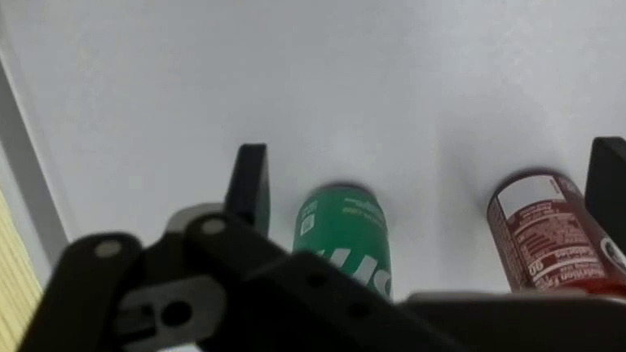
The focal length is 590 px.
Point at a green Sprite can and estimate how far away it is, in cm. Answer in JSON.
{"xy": [341, 225], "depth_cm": 32.6}
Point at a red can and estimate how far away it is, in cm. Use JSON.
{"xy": [559, 253], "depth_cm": 28.9}
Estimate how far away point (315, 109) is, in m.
0.342
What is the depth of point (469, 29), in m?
0.318
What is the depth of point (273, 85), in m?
0.336
